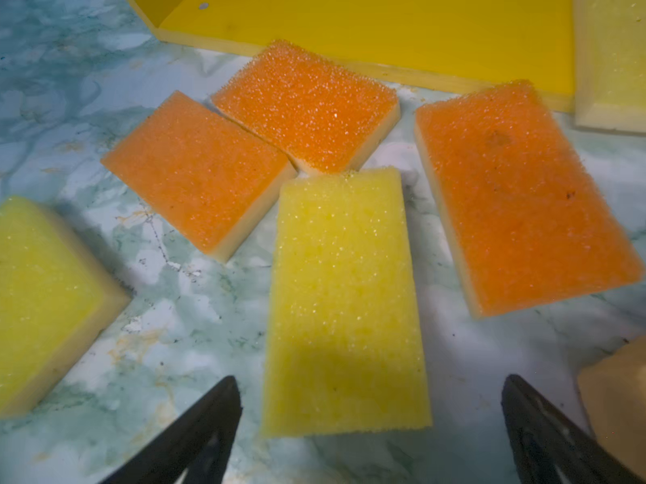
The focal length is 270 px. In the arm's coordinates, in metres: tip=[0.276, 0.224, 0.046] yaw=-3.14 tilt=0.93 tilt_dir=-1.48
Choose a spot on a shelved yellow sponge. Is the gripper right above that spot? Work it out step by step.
Shelved yellow sponge: at (40, 295)
Where the gripper would land: (367, 390)
Offset right in the picture ≈ -0.182 m
Offset up in the picture ≈ 0.041 m
Picture right, in the arm's axes = (cos(yaw), sin(yaw)) = (cos(-3.14), sin(-3.14)) = (-1.000, -0.002)
Picture up, in the arm's axes = (-sin(yaw), cos(yaw)) = (0.002, -1.000)
Move = offset right · picture right + offset up · picture up = -0.182 · (-1.000, -0.002) + 0.041 · (0.002, -1.000) = (0.182, -0.041) m
Goal = tip + move = (0.276, 0.224) + (0.182, -0.041) = (0.458, 0.183) m
Distance to move = √(0.182² + (-0.041)²) = 0.187 m
Lined up (within 0.02 m)? 0.187 ≥ 0.02, so no
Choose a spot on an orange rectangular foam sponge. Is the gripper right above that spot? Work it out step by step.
Orange rectangular foam sponge: at (538, 243)
Where the gripper would land: (367, 390)
Offset right in the picture ≈ 0.079 m
Offset up in the picture ≈ 0.057 m
Picture right, in the arm's axes = (cos(yaw), sin(yaw)) = (cos(-3.14), sin(-3.14)) = (-1.000, -0.002)
Picture up, in the arm's axes = (-sin(yaw), cos(yaw)) = (0.002, -1.000)
Move = offset right · picture right + offset up · picture up = 0.079 · (-1.000, -0.002) + 0.057 · (0.002, -1.000) = (-0.079, -0.057) m
Goal = tip + move = (0.276, 0.224) + (-0.079, -0.057) = (0.197, 0.167) m
Distance to move = √((-0.079)² + (-0.057)²) = 0.097 m
Lined up (within 0.02 m)? 0.097 ≥ 0.02, so no
